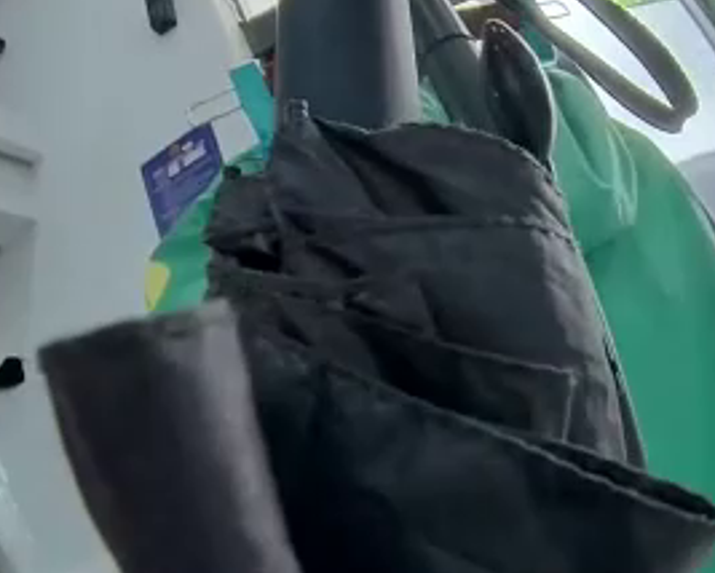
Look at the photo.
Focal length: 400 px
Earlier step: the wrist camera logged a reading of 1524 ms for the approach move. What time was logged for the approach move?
1524 ms

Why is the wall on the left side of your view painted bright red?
It isn't red; it's a whitish colour.

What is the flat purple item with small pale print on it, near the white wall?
It looks like a printed tag or card.

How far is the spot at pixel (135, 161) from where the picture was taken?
~139.3 cm

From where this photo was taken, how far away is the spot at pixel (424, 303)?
~7.3 cm

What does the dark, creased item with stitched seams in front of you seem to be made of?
It seems to be made of woven fabric.

